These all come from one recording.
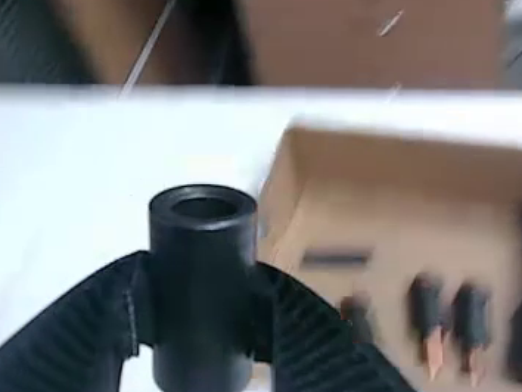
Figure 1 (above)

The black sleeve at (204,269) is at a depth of 5.0 in.
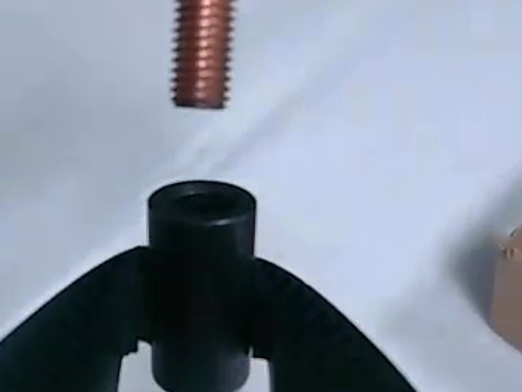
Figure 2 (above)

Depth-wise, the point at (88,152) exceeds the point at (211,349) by 12.7 in.
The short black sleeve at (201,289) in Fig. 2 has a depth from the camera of 5.1 in.
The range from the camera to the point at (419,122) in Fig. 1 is 23.2 in.
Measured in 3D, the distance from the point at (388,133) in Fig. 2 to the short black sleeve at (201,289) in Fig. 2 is 12.8 in.
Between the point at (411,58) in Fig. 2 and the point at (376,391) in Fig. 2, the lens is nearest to the point at (376,391) in Fig. 2.
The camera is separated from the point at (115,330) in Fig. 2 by 4.7 in.
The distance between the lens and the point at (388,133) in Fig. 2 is 17.1 in.
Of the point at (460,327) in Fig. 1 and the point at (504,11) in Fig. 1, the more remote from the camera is the point at (504,11) in Fig. 1.
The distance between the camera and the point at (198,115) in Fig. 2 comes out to 18.5 in.
